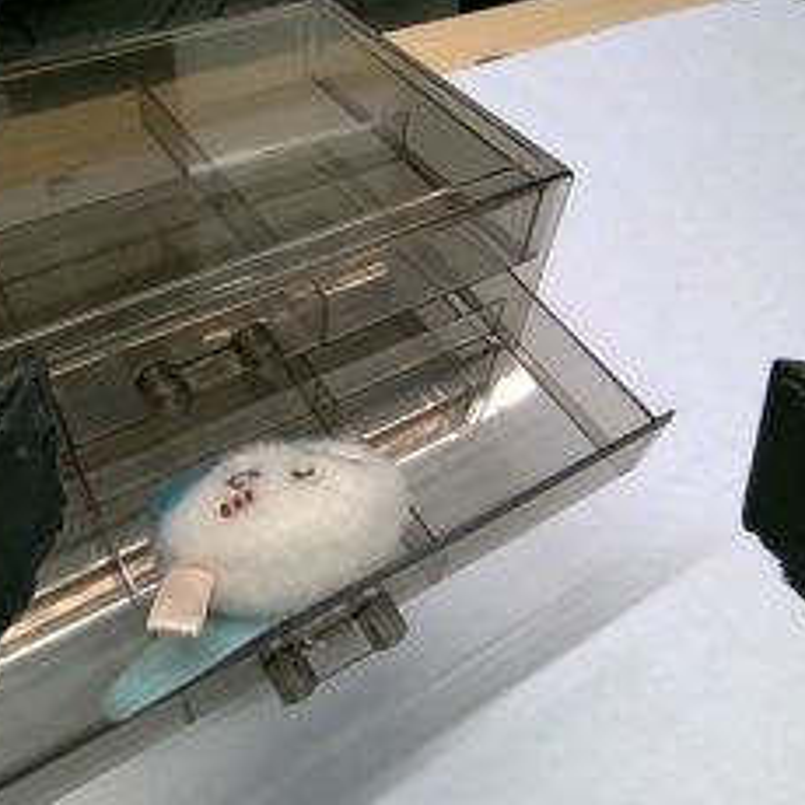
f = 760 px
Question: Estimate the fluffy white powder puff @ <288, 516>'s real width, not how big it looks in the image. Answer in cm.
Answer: roughly 5.6 centimetres

